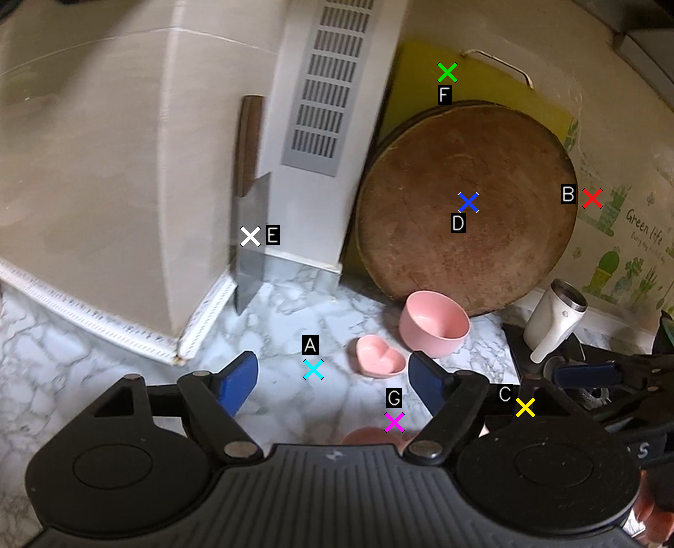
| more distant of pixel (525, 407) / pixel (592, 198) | pixel (592, 198) |
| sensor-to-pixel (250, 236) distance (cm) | 41.6 |
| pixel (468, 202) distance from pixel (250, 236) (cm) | 31.2 |
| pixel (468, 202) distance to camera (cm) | 41.8 |
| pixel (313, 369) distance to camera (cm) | 41.1 |
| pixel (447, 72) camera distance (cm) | 39.9 |
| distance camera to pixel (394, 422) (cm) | 36.8 |
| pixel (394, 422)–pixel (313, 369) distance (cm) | 12.9 |
